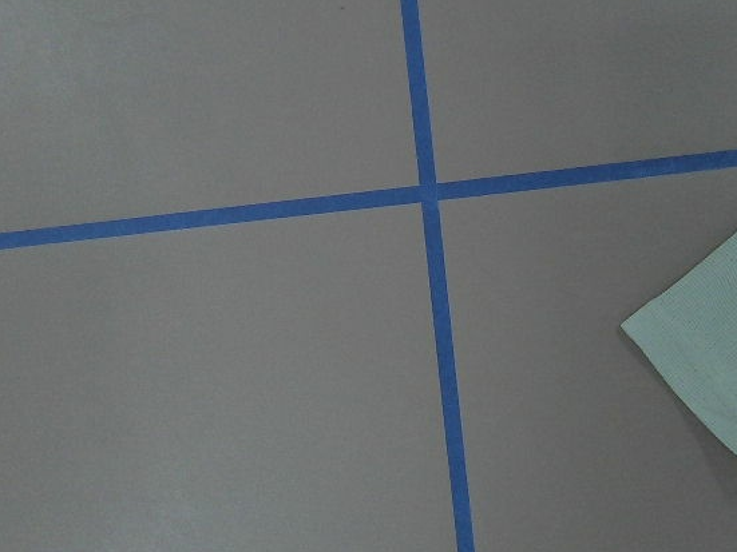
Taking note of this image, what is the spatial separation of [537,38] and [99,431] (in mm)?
350

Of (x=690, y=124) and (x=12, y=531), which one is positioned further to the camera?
(x=12, y=531)

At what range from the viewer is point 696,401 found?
0.347 m

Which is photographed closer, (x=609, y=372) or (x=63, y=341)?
(x=609, y=372)

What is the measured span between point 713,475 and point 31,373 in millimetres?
409

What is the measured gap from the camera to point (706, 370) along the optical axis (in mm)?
346

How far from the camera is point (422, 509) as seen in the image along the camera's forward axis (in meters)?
0.366

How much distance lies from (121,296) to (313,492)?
16.6cm

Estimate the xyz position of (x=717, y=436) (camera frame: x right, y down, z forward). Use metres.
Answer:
(0.197, 0.091, 0.346)

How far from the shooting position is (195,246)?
1.232ft

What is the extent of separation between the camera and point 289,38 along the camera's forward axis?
0.366 metres

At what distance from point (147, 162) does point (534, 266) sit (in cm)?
23.7

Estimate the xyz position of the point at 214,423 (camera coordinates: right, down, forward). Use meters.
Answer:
(-0.092, 0.089, 0.378)

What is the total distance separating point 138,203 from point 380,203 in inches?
5.76

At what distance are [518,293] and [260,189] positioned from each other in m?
0.163

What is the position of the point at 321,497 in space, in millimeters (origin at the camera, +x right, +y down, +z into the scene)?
(-28, 132, 372)

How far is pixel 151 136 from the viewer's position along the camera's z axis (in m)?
0.376

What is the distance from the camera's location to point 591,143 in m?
0.350

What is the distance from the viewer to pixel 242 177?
37.1 centimetres

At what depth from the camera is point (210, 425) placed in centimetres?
37.8

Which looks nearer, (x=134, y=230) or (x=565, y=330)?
(x=565, y=330)
